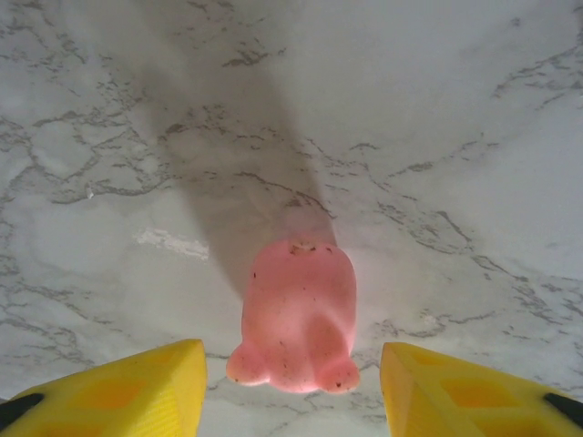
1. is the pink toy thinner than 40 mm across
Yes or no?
yes
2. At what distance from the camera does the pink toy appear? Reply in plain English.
The distance from the camera to the pink toy comes out to 86 mm.
